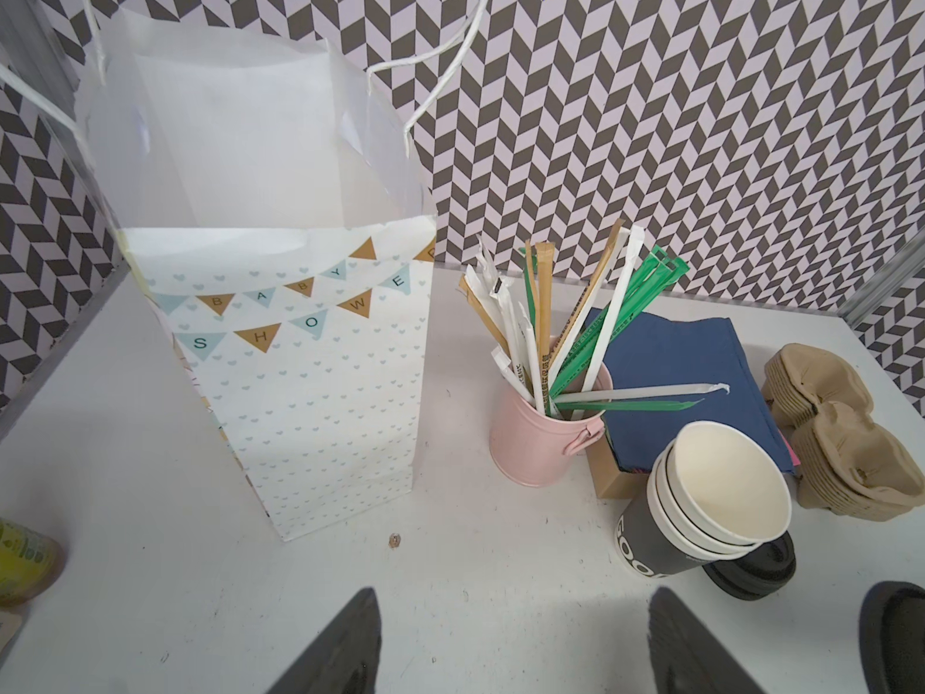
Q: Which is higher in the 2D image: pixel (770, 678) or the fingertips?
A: the fingertips
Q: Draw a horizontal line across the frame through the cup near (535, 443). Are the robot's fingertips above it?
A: no
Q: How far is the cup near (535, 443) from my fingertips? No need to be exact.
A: about 25 cm
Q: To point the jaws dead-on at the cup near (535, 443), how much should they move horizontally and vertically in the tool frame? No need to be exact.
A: 3 cm right, 12 cm down
